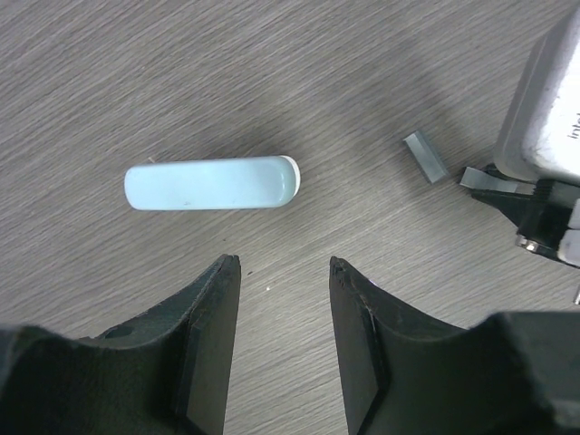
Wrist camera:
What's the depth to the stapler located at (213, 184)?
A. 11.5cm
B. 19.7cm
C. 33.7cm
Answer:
B
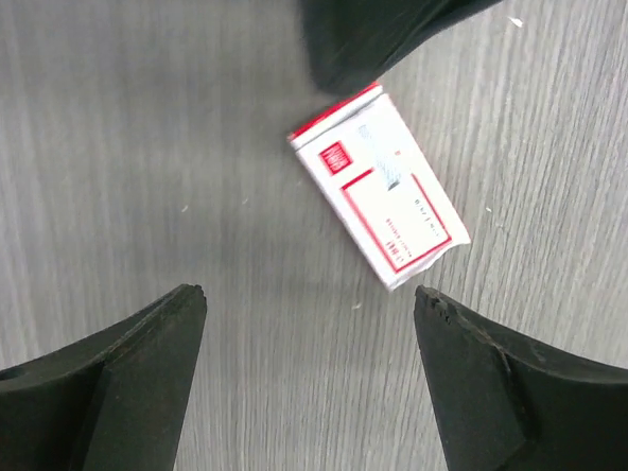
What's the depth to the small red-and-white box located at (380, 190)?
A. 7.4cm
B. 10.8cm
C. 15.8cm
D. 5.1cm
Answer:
C
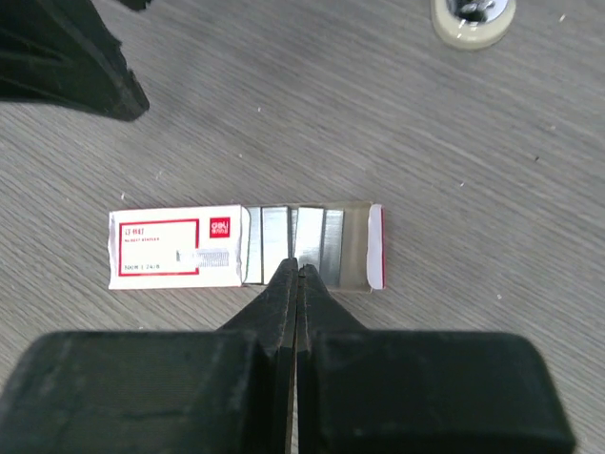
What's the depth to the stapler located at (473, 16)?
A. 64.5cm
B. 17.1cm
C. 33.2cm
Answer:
B
